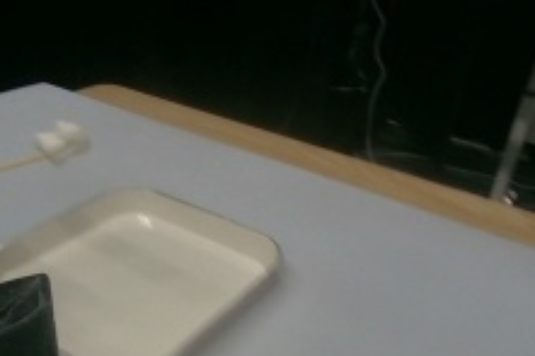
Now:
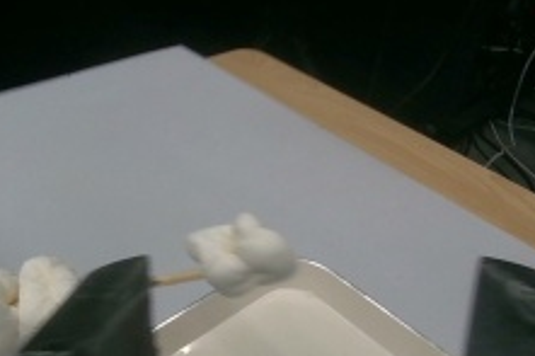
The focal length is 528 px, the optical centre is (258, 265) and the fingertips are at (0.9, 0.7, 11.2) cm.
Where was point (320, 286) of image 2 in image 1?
[153, 207]
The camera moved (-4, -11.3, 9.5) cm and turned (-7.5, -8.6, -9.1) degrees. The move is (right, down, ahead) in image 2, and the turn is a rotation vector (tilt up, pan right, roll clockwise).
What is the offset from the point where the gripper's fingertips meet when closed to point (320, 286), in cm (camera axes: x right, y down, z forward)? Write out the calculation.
Same point in image 1: (153, 207)
Lens distortion: small
Corrected for the turn = (153, 207) rotated by (7.5, 8.6, 9.1) degrees = (248, 128)
Shift in y = 128 - 286 = -158 px
Pixels from centre = 128 - 265 = -137 px
Depth = (focal length × move down - pixels from centre × move ahead) / shift = (528 × (-11.3) - (-137) × 9.5) / (-158) = (-5966.4 - (-1301.5)) / (-158) = -4664.9 / (-158) = 29.5 cm
Right of the camera = (x - centre x) × depth / focal length = (320 - 258) × 29.5 / 528 = 3.5 cm
Down from the camera = (y - centre y) × depth / focal length = (286 - 265) × 29.5 / 528 = 1.2 cm
From the fingertips = (right, down, depth) - fingertips = (3.5, 1.2, 29.5) - (0.9, 0.7, 11.2) = (2.6, 0.5, 18.3) cm
Is that point where the fingertips would close? no
